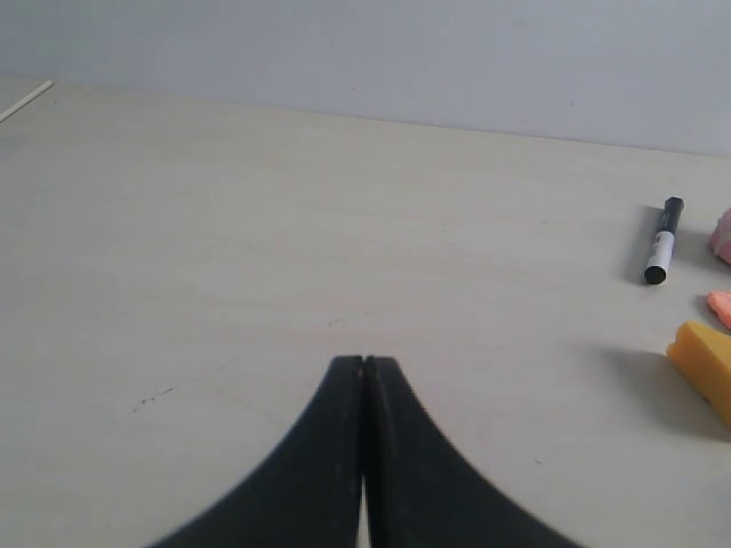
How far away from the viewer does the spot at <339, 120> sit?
65.6 cm
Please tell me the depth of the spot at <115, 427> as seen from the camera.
29.9 cm
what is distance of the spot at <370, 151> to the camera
59.7 cm
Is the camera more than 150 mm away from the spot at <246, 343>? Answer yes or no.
yes
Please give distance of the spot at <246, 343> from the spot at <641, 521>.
23.8 cm
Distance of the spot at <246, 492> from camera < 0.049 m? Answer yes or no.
no
